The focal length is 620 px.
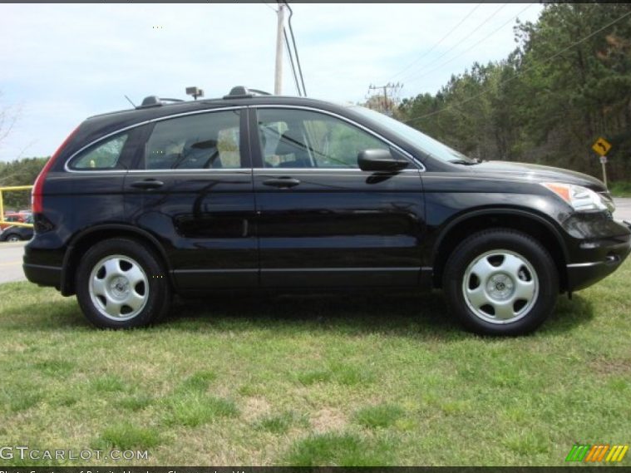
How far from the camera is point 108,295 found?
4.87 metres

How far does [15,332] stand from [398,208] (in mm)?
3243

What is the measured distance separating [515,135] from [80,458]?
3130 inches

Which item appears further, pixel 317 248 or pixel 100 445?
pixel 317 248

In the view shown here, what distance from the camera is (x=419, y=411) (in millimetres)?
3119

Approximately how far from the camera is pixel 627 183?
39.2m

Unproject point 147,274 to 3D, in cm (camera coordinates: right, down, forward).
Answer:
(-131, 30, 481)

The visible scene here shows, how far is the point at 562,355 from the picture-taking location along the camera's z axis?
383 cm

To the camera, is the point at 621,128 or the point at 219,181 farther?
the point at 621,128

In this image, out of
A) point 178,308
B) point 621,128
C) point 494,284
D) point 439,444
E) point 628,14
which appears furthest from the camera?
point 621,128

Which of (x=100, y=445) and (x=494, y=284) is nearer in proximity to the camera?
(x=100, y=445)

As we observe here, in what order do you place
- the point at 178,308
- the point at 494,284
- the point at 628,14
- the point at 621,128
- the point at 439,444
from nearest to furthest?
1. the point at 439,444
2. the point at 494,284
3. the point at 178,308
4. the point at 628,14
5. the point at 621,128

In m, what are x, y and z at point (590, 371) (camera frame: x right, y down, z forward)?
(1.58, 0.77, 3.55)

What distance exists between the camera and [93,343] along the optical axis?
14.8ft

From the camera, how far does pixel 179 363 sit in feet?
13.2

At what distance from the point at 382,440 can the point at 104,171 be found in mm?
3250

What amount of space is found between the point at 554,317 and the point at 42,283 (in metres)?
4.07

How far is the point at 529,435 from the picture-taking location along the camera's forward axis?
2.75 meters

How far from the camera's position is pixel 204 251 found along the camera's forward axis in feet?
15.5

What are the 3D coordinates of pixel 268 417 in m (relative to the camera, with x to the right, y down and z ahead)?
(-0.24, 0.91, 3.11)

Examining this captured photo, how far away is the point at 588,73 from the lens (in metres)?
43.5

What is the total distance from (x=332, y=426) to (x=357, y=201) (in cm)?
189

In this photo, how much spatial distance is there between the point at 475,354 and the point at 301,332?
1.32 meters
